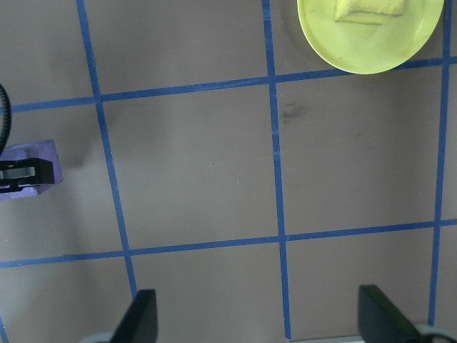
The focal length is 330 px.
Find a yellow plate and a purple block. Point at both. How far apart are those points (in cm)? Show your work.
Yellow plate: pixel (371, 42), depth ≈ 43.8 cm
Purple block: pixel (28, 151), depth ≈ 41.8 cm
Difference in the image plane ≈ 46.7 cm
Depth difference = 43.8 - 41.8 = 2.0 cm
Straight-line distance = √(difference in the image plane² + depth difference²) = √(46.7² + 2.0²) = 46.7 cm
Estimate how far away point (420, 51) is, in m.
0.45
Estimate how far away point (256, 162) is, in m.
0.49
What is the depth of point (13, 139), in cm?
47.8
